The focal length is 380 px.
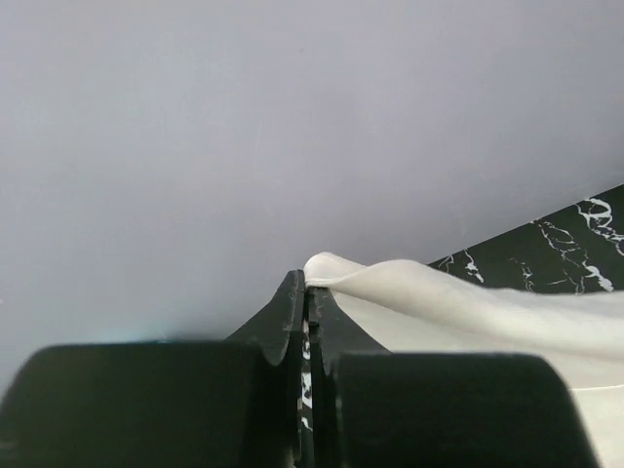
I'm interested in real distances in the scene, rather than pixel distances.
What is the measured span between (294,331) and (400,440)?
0.209ft

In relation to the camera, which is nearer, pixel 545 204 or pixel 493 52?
pixel 493 52

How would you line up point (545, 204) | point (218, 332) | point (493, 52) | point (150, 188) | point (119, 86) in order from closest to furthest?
point (119, 86), point (493, 52), point (150, 188), point (545, 204), point (218, 332)

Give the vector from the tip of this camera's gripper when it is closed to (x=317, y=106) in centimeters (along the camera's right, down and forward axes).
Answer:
(0.4, -10.7, 10.6)

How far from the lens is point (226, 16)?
0.660 ft

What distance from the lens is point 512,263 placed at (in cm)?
39.5

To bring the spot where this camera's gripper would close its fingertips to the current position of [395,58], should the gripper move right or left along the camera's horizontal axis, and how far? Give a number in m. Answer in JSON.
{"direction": "right", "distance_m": 0.054}

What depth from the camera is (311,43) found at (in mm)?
222

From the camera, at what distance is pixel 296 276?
0.144 m

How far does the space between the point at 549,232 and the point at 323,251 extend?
239 millimetres

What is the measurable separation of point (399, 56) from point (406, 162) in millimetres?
93

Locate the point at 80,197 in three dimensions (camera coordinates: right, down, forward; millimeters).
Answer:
(-170, -29, 274)

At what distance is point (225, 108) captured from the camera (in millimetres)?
243

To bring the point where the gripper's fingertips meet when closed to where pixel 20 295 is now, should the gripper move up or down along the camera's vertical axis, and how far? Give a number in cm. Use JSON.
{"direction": "down", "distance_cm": 3.4}

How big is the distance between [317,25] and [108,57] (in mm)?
116

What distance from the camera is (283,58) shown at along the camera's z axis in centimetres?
22.5

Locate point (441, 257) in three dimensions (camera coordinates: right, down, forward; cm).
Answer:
(14.6, 2.3, 43.3)

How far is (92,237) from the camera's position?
0.306m

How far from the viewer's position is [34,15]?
0.605ft

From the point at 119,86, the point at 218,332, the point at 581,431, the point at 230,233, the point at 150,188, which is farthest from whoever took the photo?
the point at 218,332

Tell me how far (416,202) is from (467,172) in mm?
51

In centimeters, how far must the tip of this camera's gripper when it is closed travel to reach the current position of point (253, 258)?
22.9

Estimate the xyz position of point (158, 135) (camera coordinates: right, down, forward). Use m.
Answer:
(-0.102, -0.067, 0.248)

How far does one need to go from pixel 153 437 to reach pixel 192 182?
0.893ft

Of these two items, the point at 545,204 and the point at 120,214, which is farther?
the point at 545,204

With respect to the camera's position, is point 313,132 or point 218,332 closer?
point 313,132

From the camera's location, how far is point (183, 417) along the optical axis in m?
0.031
